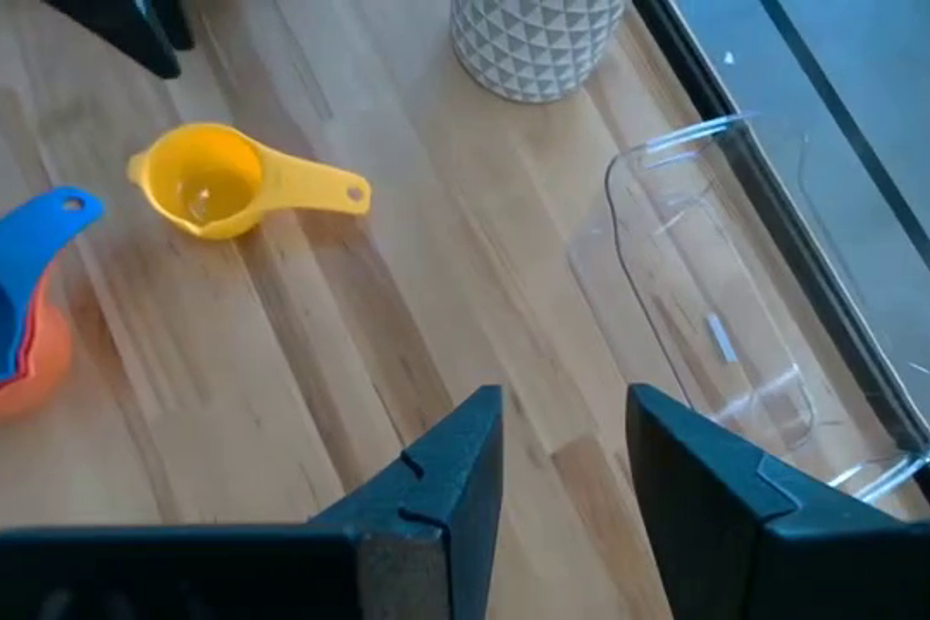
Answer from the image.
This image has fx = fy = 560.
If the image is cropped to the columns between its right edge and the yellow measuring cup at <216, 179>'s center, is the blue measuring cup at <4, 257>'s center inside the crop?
no
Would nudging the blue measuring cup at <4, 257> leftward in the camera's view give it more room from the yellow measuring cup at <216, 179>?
yes
